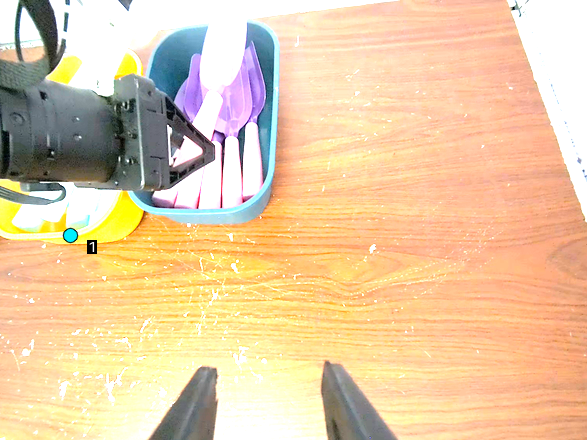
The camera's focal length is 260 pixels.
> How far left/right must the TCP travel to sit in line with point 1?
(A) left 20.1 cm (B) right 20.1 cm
(A) left 20.1 cm
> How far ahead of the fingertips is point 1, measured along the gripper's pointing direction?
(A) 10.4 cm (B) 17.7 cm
(B) 17.7 cm
